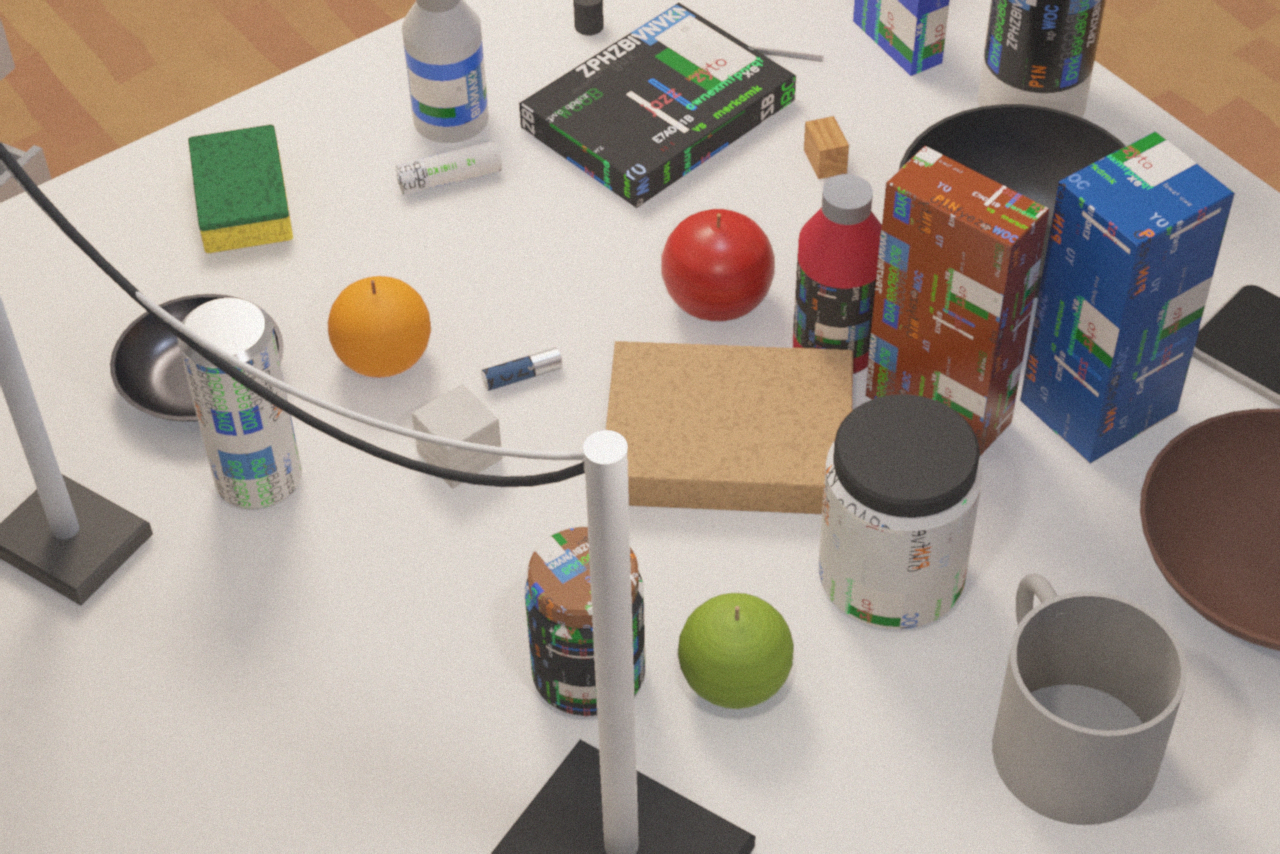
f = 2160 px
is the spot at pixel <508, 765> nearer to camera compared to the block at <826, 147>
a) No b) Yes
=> b
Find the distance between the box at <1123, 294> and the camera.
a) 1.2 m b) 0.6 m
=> a
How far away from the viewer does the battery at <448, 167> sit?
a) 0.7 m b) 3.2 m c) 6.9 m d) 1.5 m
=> d
